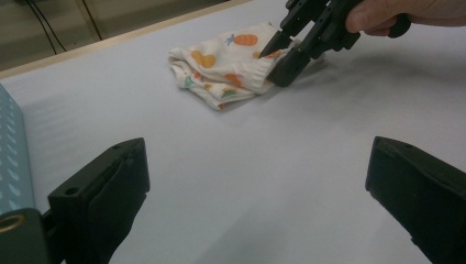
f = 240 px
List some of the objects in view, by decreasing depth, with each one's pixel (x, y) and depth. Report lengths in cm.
- white patterned cloth: [226, 67]; 23.2 cm
- light blue plastic basket: [15, 184]; 15.0 cm

